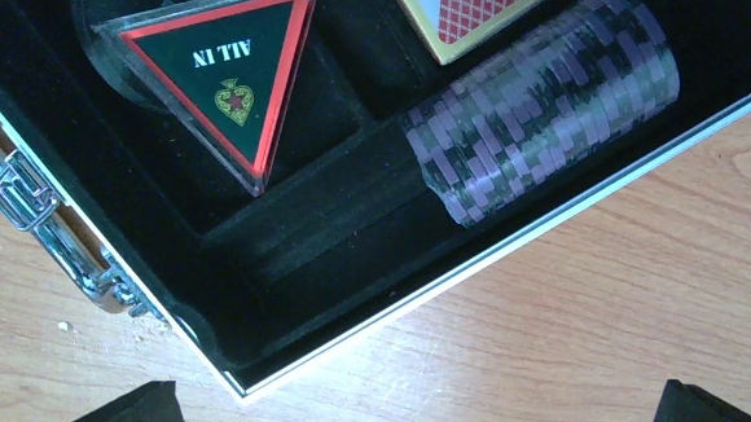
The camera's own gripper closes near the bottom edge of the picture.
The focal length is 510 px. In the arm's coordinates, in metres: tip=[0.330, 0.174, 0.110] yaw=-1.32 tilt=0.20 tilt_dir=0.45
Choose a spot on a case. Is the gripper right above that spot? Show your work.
Case: at (268, 278)
Where the gripper would land: (430, 283)
Gap right in the picture ~ -0.062 m
Gap up in the picture ~ -0.010 m
Picture right, in the arm's axes = (cos(yaw), sin(yaw)) = (cos(-1.32), sin(-1.32)) = (0.248, -0.969)
Picture up, in the arm's axes = (-sin(yaw), cos(yaw)) = (0.969, 0.248)
Move = gap right * picture right + gap up * picture up = -0.062 * (0.248, -0.969) + (-0.010) * (0.969, 0.248) = (-0.025, 0.058) m
Target = tip + move = (0.330, 0.174) + (-0.025, 0.058) = (0.305, 0.232) m
Length of the move = sqrt((-0.025)**2 + 0.058**2) = 0.063 m
Lined up (within 0.02 m)? 0.063 >= 0.02, so no
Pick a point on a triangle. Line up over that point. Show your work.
Triangle: at (220, 61)
Where the gripper would land: (430, 283)
Gap right in the picture ~ -0.066 m
Gap up in the picture ~ 0.068 m
Picture right, in the arm's axes = (cos(yaw), sin(yaw)) = (cos(-1.32), sin(-1.32)) = (0.248, -0.969)
Picture up, in the arm's axes = (-sin(yaw), cos(yaw)) = (0.969, 0.248)
Move = gap right * picture right + gap up * picture up = -0.066 * (0.248, -0.969) + 0.068 * (0.969, 0.248) = (0.050, 0.081) m
Target = tip + move = (0.330, 0.174) + (0.050, 0.081) = (0.380, 0.255) m
Length of the move = sqrt(0.050**2 + 0.081**2) = 0.095 m
Lined up to begin with (within 0.02 m)? 0.095 >= 0.02, so no
